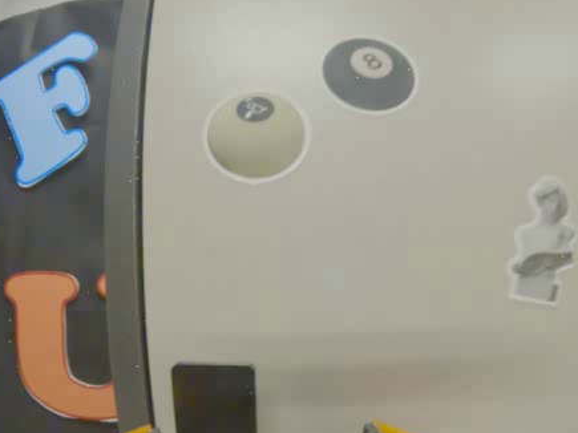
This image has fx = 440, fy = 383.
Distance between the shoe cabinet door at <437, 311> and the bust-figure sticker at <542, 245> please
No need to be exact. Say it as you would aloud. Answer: sixty-eight millimetres
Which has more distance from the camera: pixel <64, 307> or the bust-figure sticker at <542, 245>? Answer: pixel <64, 307>
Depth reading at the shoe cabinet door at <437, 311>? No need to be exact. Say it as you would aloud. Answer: one hundred eighty-nine millimetres
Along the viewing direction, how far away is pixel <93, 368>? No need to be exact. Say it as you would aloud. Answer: seven hundred fifty-five millimetres
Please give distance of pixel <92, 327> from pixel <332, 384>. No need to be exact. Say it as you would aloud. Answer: seven hundred thirty-three millimetres
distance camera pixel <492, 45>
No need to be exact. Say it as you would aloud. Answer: two hundred seven millimetres
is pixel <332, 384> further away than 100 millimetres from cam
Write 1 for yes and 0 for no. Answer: 1
